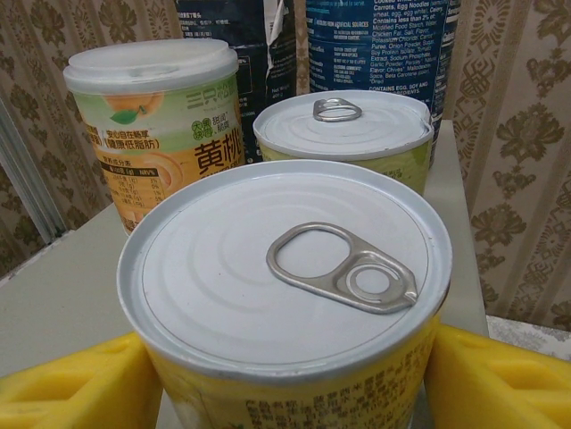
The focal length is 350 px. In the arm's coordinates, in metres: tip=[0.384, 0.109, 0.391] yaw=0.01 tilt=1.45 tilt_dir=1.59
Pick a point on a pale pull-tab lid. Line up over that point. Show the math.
Pale pull-tab lid: at (340, 285)
Going straight down, the gripper lands at: (292, 347)
Offset right in the picture: about 0.011 m
Offset up in the picture: about -0.010 m, after correcting for the viewing angle (in raw pixels, the point is above the landing spot)
Picture right, in the arm's axes = (cos(yaw), sin(yaw)) = (cos(0.01), sin(0.01)) = (1.000, 0.010)
Picture up, in the arm's axes = (-sin(yaw), cos(yaw)) = (-0.010, 1.000)
Move = offset right * picture right + offset up * picture up = 0.011 * (1.000, 0.010) + (-0.010) * (-0.010, 1.000) = (0.011, -0.010) m
Target = tip + move = (0.384, 0.109) + (0.011, -0.010) = (0.395, 0.099) m
Distance to move = sqrt(0.011^2 + (-0.010)^2) = 0.015 m
Already lined up (within 0.02 m)? 0.015 < 0.02, so yes
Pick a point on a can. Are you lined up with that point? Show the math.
Can: at (282, 286)
Going straight down, the gripper lands at: (292, 347)
Offset right in the picture: about -0.001 m
Offset up in the picture: about -0.009 m, after correcting for the viewing angle (in raw pixels, the point is above the landing spot)
Picture right, in the arm's axes = (cos(yaw), sin(yaw)) = (cos(0.01), sin(0.01)) = (1.000, 0.010)
Picture up, in the arm's axes = (-sin(yaw), cos(yaw)) = (-0.010, 1.000)
Move = offset right * picture right + offset up * picture up = -0.001 * (1.000, 0.010) + (-0.009) * (-0.010, 1.000) = (-0.001, -0.009) m
Target = tip + move = (0.384, 0.109) + (-0.001, -0.009) = (0.383, 0.100) m
Distance to move = sqrt((-0.001)^2 + (-0.009)^2) = 0.009 m
Lined up (within 0.02 m)? 0.009 < 0.02, so yes
